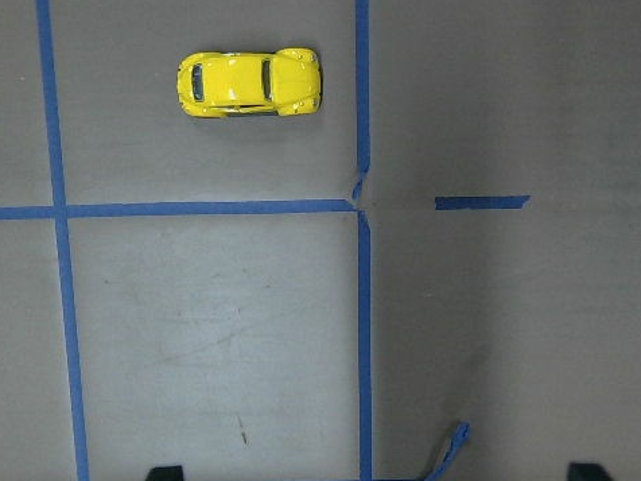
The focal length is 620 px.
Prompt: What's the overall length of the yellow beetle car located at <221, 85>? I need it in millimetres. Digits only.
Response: 105

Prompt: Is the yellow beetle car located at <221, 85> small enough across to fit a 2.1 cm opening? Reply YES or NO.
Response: NO.

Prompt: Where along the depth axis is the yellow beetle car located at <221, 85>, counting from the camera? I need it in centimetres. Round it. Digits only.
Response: 44

